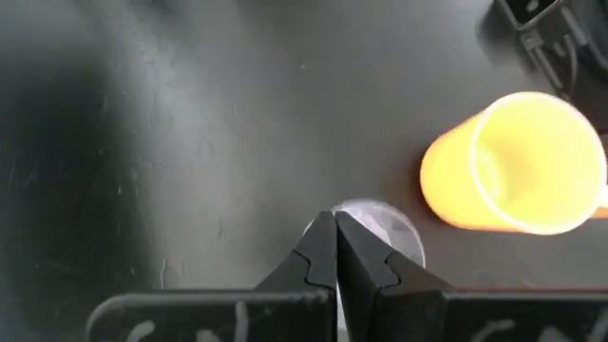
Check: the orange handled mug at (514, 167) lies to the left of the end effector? no
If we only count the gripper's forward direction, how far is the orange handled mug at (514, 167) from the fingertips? 14.3 centimeters in the pointing direction.
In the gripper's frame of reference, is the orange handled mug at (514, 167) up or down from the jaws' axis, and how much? Go 2.6 centimeters down.
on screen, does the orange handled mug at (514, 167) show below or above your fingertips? In the image, the orange handled mug at (514, 167) is above the fingertips.
